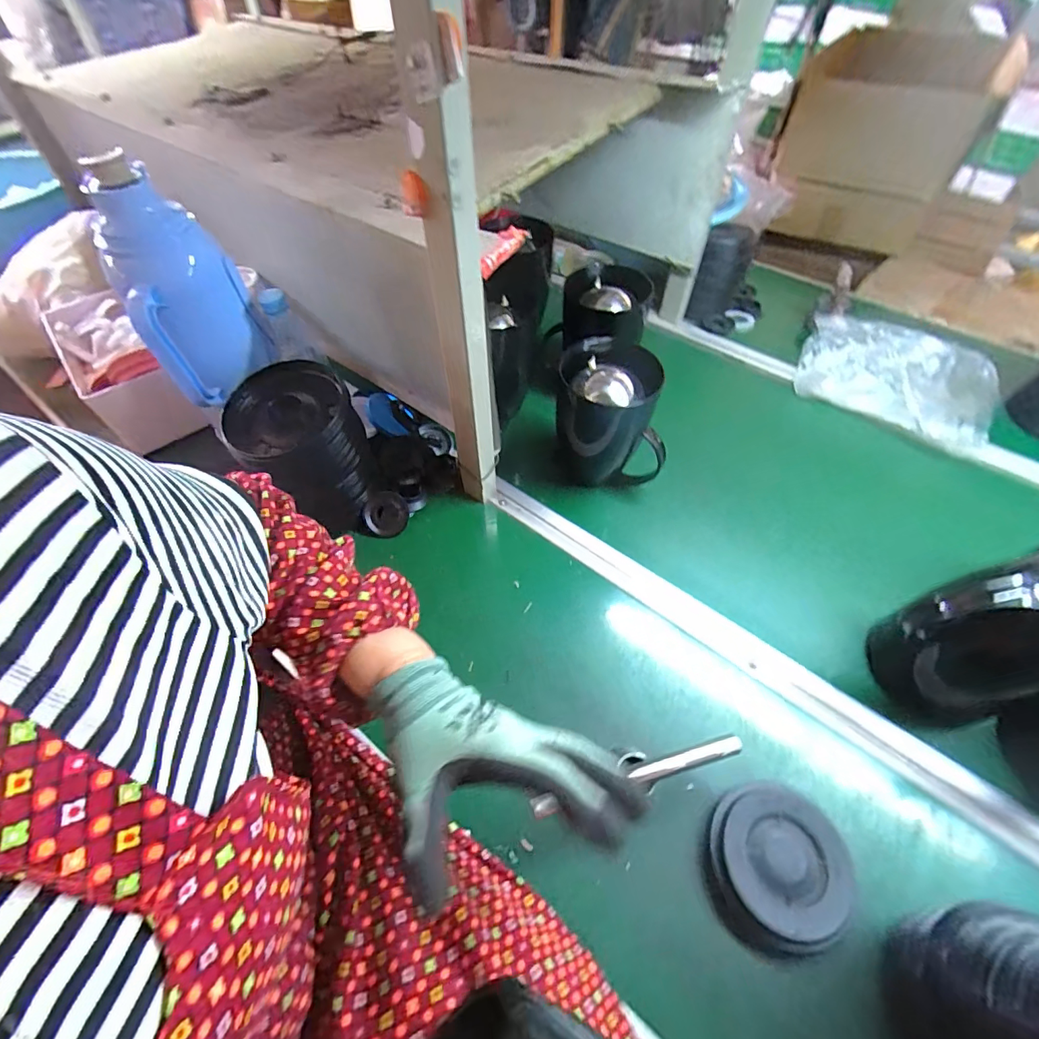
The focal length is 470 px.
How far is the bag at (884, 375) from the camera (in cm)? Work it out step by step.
Opposite edges: (804, 343), (996, 412)
Physical size ≈ 34.5 cm
Size in the image = √((996 - 804)² + (412 - 343)²) = 204 px
Depth = focal length · physical size / size in the image = 470 · 34.5 / 204 = 79.5 cm
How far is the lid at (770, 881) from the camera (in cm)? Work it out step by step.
Opposite edges: (779, 785), (779, 958)
Physical size ≈ 15.8 cm
Size in the image = 958 - 785 = 173 px
Depth = focal length · physical size / size in the image = 470 · 15.8 / 173 = 42.9 cm
